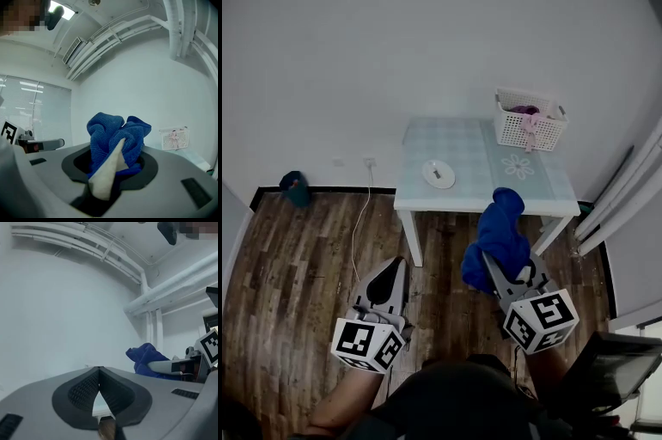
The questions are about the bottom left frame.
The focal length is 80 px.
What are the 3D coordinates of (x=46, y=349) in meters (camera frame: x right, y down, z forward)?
(-0.749, 0.235, 0.809)

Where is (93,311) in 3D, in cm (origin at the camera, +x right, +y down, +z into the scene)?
(-23.8, -29.9, 120.9)

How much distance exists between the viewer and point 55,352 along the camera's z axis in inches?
34.06

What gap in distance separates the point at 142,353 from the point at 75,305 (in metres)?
1.122

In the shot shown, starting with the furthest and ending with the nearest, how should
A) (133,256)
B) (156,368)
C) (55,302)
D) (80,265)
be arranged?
(133,256)
(80,265)
(55,302)
(156,368)

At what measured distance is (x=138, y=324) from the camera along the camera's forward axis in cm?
170.2

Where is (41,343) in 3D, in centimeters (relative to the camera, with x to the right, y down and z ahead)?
(-79.9, 16.3, 78.9)

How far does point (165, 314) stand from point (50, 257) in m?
2.267

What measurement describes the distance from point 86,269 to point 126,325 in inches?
51.83

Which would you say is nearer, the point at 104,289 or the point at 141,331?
the point at 104,289

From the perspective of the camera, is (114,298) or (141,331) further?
(141,331)

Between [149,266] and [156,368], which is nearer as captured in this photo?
[156,368]

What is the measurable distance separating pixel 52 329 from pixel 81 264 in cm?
131.3

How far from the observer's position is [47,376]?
761 mm

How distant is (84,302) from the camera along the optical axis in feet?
3.767

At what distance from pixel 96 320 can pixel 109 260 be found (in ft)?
3.750

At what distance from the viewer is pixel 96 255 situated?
1114 millimetres

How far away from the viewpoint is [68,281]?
3.477 feet

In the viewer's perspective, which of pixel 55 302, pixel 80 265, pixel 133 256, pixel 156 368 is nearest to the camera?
pixel 156 368

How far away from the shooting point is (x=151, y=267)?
1475mm

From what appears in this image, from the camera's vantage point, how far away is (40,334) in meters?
0.793

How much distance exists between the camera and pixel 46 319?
0.849 metres

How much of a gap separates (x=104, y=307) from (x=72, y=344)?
768mm
